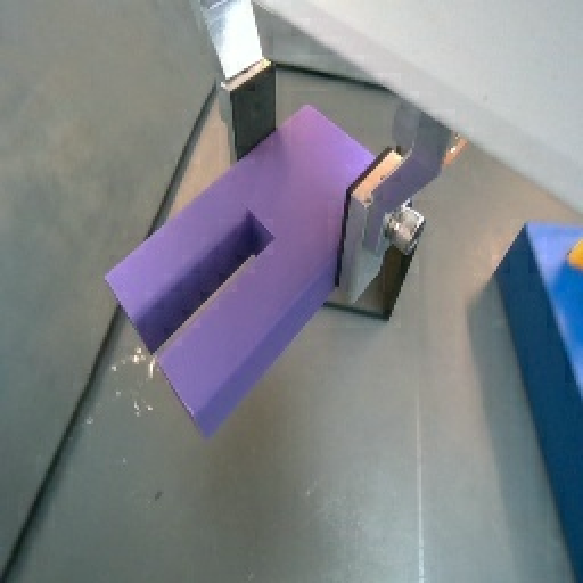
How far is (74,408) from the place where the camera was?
25.4 cm

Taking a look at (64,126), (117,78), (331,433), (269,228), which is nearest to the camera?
(269,228)

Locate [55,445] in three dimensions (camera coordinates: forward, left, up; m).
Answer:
(0.240, 0.157, -0.079)

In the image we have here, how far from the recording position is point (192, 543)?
8.91 inches

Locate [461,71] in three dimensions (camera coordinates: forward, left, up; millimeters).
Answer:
(60, -30, 28)

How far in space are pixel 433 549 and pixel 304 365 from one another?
0.422 ft

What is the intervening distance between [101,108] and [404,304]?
304 millimetres

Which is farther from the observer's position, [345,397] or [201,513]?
[345,397]

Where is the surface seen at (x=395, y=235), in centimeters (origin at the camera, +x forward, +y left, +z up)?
(11.7, -3.6, 1.4)

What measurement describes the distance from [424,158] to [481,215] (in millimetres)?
320

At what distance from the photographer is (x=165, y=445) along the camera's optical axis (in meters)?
0.253

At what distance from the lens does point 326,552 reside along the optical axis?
0.227 metres

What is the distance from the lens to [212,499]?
0.238 metres

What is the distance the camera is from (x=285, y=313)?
123 millimetres

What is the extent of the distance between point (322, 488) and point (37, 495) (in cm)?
18.8

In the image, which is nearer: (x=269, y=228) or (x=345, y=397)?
(x=269, y=228)

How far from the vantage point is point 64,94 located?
298 millimetres

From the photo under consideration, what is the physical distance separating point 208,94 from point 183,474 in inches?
13.30

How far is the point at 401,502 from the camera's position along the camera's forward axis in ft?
0.794

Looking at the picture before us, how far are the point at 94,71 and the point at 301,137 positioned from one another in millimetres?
267

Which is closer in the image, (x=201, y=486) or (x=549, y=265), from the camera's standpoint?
(x=201, y=486)

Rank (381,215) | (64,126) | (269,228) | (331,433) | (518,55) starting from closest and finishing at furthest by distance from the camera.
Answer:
(518,55) → (381,215) → (269,228) → (331,433) → (64,126)

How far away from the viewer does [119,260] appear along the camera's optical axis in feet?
0.990
